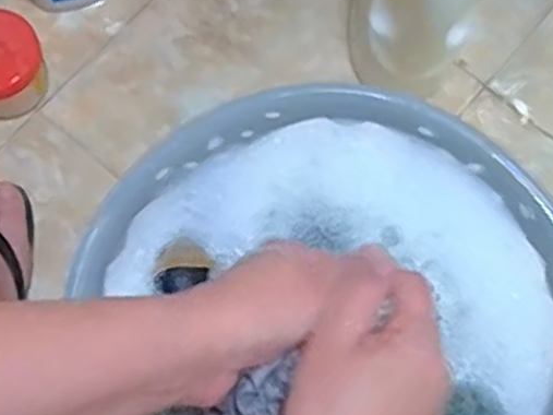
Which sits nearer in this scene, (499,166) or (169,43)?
(499,166)

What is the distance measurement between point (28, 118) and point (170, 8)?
0.152 metres

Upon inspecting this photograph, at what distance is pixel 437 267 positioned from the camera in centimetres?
49.2

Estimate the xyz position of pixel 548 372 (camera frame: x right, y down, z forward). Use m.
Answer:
(0.153, 0.093, 0.481)

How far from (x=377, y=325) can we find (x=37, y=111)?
0.416 metres

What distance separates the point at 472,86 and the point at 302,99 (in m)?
0.276

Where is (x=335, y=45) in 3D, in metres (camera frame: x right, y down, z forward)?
(0.052, -0.142, 0.736)

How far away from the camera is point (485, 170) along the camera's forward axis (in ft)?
1.630

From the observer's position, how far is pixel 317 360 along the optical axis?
1.234 ft

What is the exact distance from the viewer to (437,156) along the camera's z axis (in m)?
0.501

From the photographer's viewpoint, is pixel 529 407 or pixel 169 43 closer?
pixel 529 407

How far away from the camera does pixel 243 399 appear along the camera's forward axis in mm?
387

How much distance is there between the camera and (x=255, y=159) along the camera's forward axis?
50.1cm

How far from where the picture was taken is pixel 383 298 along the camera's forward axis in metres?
0.388

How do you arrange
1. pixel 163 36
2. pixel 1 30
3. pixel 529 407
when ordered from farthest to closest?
pixel 163 36 → pixel 1 30 → pixel 529 407

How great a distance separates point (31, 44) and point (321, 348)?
1.275ft

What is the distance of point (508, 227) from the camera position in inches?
19.56

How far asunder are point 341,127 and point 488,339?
149 mm

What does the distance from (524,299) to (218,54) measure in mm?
350

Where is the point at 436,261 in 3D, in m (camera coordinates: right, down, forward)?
(0.093, 0.031, 0.492)

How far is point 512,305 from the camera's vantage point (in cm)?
49.2

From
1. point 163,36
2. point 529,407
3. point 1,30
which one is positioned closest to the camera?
point 529,407
